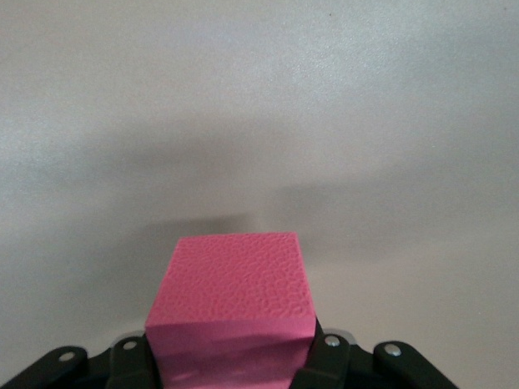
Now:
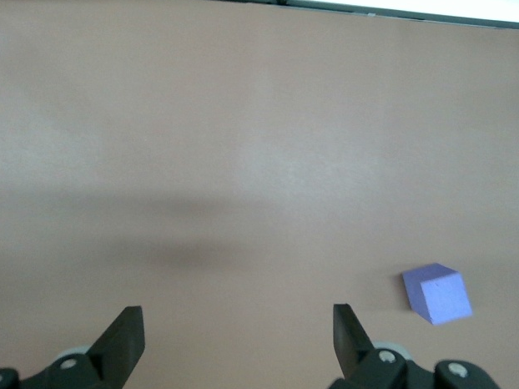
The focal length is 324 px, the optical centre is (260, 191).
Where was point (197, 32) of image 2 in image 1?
out of view
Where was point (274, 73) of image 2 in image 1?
out of view
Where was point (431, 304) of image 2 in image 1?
out of view
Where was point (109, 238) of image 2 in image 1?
[80, 235]
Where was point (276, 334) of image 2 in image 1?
[449, 294]
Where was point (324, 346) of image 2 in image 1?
out of view
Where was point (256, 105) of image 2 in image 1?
out of view
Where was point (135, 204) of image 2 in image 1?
[98, 152]
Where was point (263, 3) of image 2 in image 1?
out of view
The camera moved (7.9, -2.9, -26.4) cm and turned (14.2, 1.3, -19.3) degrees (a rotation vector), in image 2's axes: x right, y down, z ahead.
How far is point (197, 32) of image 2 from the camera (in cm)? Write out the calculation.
Same point in image 1: out of view, so can't triangulate
Estimated depth ≈ 48.0 cm
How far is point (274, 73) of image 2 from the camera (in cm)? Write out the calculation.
Same point in image 1: out of view, so can't triangulate
Estimated depth ≈ 48.3 cm
